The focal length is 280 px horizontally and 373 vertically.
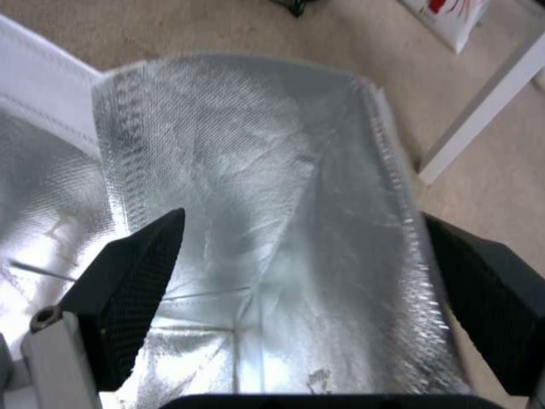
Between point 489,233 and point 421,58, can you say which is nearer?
point 489,233

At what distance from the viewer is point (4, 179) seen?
12.42 inches

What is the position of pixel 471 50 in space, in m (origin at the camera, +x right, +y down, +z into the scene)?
(0.764, -0.449, 1.047)

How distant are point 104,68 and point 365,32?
2.304 ft

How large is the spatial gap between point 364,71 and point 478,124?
30.9 centimetres

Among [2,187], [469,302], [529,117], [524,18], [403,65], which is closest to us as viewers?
[469,302]

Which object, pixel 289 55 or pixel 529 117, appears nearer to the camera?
pixel 289 55

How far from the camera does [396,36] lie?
2.886ft

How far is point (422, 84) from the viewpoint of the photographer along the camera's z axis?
31.20 inches

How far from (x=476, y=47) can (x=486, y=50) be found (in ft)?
0.18

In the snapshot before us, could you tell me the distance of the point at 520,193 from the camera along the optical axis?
697mm

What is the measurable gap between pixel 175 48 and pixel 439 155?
54.0 cm

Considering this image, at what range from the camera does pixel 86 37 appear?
1.520 ft

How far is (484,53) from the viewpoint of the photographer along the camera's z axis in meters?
1.08

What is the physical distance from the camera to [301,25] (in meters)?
0.71

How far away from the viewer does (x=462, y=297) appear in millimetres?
91

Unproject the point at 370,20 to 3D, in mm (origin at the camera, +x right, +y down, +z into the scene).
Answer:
(311, -442, 868)

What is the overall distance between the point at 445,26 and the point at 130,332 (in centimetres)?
120.8

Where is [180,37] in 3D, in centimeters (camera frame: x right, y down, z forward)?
(-18.3, -25.0, 54.2)

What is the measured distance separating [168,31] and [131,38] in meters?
0.07

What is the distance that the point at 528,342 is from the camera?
2.72 inches

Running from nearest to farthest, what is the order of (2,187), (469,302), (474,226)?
(469,302) → (2,187) → (474,226)

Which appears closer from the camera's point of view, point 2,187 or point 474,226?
point 2,187
